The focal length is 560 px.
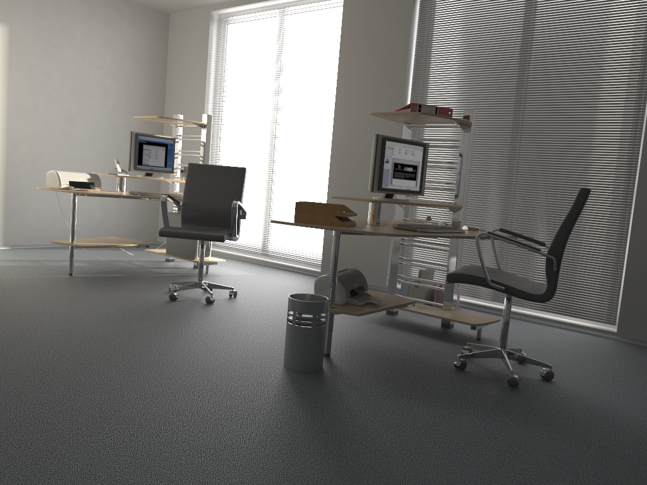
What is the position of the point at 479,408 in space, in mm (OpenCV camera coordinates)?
(715, 758, 2560)

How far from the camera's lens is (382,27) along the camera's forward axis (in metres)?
5.30

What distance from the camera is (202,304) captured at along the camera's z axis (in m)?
4.15

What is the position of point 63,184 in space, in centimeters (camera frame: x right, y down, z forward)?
(-222, -50, 478)

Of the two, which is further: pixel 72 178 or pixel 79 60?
pixel 79 60

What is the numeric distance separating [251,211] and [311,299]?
3.67 m

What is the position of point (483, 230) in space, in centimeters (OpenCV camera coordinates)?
(110, -8, 385)

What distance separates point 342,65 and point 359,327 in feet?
9.60

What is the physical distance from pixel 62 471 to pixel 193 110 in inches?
230

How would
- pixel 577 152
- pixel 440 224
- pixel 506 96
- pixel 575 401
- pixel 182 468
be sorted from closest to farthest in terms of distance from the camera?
pixel 182 468 → pixel 575 401 → pixel 440 224 → pixel 577 152 → pixel 506 96

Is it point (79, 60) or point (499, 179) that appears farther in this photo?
point (79, 60)

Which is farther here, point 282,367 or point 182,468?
point 282,367

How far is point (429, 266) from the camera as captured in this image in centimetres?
515

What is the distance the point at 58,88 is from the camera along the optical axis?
625 centimetres

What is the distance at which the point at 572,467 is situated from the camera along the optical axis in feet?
6.74

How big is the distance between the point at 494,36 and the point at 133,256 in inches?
168

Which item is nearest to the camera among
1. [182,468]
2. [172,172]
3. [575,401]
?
[182,468]

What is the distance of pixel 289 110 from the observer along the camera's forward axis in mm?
6163

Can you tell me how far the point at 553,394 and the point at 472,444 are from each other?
0.88 metres

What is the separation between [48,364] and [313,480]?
1.54m

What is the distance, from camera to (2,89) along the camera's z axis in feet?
19.0

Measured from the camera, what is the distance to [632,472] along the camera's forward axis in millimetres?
2058

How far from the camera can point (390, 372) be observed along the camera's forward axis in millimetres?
2953
